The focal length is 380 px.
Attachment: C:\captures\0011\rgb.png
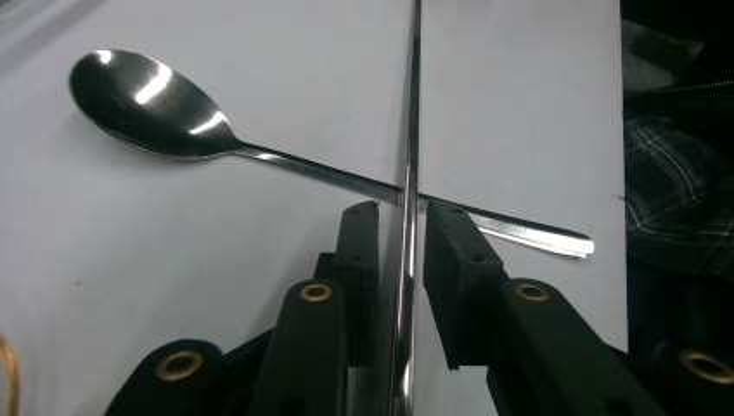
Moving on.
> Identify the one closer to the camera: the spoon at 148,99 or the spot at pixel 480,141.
the spoon at 148,99
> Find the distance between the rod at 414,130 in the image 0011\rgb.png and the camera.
15.4cm
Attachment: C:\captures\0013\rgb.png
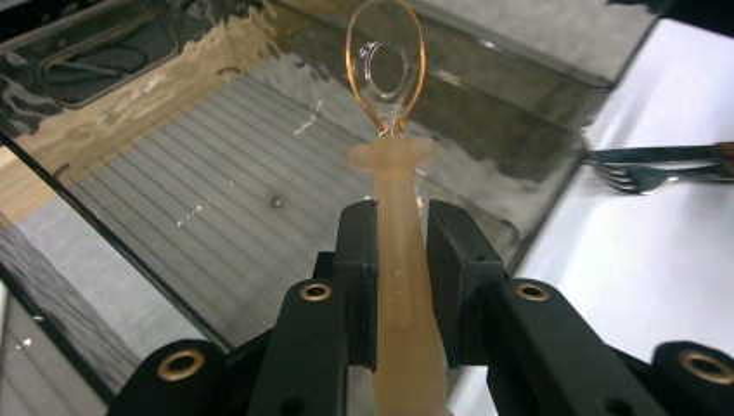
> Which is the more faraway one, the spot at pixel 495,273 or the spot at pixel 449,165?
the spot at pixel 449,165
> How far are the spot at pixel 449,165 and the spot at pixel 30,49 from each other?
23.3cm
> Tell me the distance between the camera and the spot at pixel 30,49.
19.4cm
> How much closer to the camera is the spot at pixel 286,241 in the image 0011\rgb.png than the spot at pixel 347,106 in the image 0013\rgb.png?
13.3cm
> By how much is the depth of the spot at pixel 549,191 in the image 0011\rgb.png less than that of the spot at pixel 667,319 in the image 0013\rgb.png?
4.8cm
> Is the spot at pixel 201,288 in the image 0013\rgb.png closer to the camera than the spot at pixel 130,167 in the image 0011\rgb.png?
no
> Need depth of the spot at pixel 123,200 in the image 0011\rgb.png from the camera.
12.1cm
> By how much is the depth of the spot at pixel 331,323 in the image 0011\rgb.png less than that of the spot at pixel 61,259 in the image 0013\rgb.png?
14.1cm
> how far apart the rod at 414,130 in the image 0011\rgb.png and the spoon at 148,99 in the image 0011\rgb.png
9.6cm
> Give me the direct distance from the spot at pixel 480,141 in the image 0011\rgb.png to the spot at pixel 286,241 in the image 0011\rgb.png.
9.0cm
